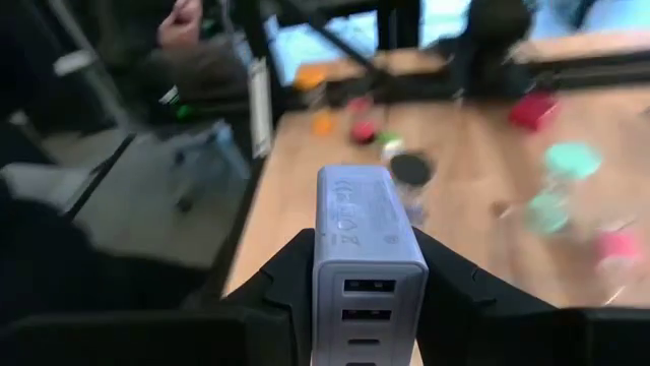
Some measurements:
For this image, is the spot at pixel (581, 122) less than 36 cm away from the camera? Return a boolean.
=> False
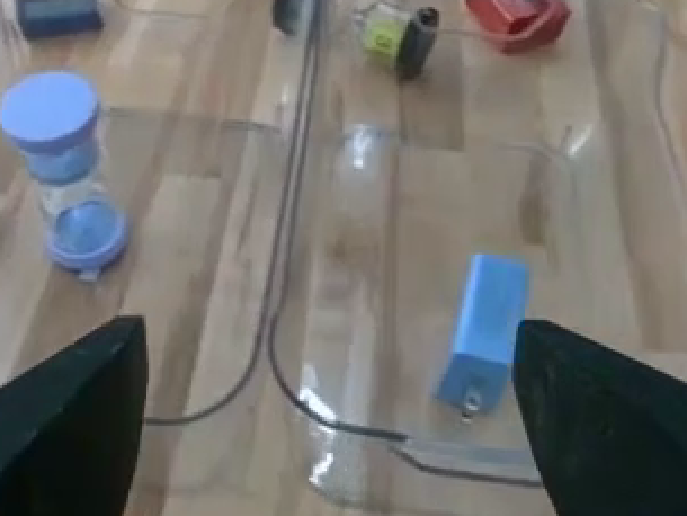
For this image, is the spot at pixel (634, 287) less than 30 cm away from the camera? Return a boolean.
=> False
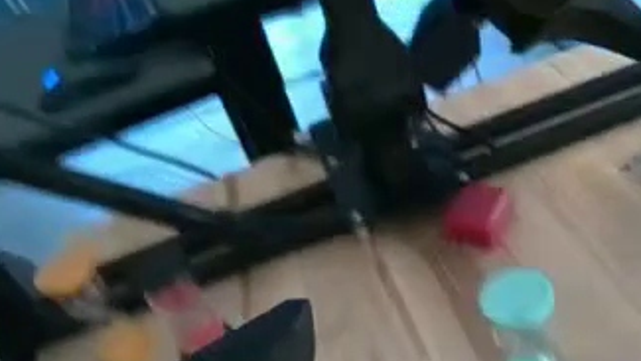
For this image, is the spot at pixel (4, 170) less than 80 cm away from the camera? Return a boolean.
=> True
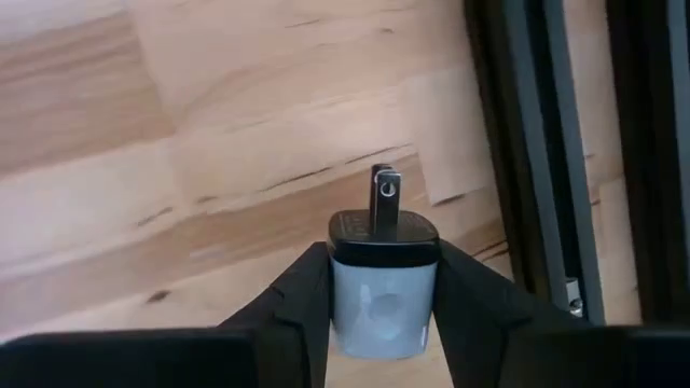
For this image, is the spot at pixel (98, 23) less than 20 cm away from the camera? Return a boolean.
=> True
